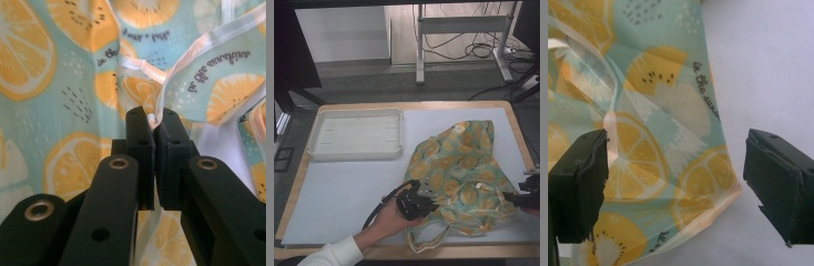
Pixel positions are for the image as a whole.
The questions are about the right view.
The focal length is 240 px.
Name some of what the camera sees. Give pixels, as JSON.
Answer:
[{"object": "cloth", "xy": [643, 83]}]

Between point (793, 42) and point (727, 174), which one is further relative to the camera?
point (793, 42)

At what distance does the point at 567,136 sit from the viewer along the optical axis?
0.140 m

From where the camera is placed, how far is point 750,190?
0.151m

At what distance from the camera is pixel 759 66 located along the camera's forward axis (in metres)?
0.176

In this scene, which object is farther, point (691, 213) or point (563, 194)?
point (691, 213)

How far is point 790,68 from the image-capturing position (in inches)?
6.95

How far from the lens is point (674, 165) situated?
0.370 ft

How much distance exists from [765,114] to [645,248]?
112mm

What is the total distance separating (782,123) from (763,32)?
0.235 ft

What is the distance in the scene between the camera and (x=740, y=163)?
155 millimetres

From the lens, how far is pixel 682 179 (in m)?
0.116

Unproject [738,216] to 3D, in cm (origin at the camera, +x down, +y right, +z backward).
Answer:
(5.0, 3.3, -14.7)

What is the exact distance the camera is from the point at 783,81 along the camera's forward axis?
0.568 feet

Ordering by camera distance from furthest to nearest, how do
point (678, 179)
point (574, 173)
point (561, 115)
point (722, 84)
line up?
point (722, 84) > point (561, 115) > point (678, 179) > point (574, 173)

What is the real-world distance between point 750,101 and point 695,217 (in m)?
0.089

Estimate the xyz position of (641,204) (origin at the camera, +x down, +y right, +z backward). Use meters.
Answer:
(0.034, -0.019, -0.113)

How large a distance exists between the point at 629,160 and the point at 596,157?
0.042 metres
